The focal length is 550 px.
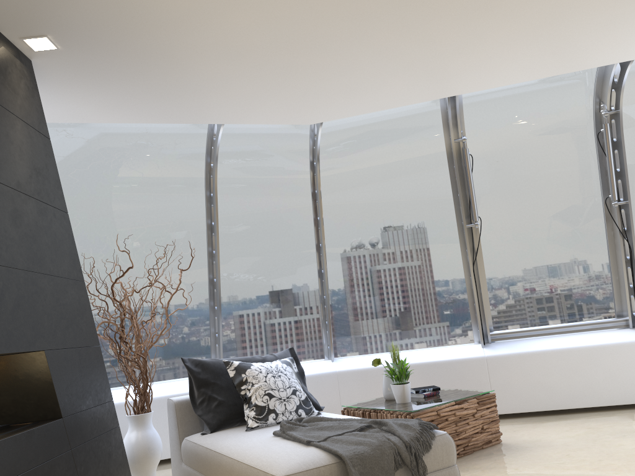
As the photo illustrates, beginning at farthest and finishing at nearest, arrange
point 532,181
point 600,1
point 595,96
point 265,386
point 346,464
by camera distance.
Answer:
1. point 532,181
2. point 595,96
3. point 265,386
4. point 600,1
5. point 346,464

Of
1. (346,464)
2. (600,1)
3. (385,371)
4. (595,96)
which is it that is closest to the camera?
(346,464)

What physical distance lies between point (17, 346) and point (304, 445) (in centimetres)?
162

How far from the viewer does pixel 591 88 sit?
532cm

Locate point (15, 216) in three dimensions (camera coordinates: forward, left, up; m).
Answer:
(2.95, 1.62, 0.11)

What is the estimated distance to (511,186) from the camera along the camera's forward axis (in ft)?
18.9

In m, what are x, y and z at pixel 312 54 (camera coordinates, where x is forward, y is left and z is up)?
(3.68, 0.03, 1.23)

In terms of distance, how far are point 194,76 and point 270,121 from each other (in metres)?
1.07

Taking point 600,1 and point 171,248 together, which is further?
point 171,248

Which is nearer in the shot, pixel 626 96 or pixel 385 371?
pixel 385 371

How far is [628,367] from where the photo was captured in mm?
5237

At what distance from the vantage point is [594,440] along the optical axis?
425cm

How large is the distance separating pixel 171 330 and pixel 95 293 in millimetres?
854

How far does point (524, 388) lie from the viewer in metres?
5.42

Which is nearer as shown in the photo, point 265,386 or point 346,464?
point 346,464

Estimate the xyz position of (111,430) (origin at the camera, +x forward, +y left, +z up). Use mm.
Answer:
(3900, 1462, -1365)

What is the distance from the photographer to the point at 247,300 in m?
6.02

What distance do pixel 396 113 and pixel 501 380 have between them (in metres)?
2.88

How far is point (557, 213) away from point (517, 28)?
263 centimetres

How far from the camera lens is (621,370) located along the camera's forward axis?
5247 millimetres

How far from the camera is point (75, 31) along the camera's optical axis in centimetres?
310

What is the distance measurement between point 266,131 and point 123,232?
177cm

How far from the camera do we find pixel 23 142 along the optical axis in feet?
10.3
